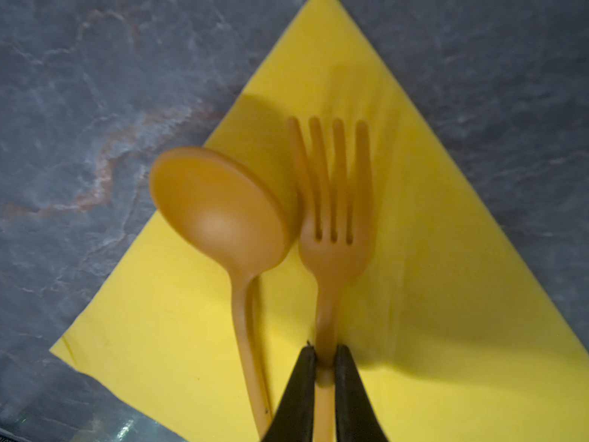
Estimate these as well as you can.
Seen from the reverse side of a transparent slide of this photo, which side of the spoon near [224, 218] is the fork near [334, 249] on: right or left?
left
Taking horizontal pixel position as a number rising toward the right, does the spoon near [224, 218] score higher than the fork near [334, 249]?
no
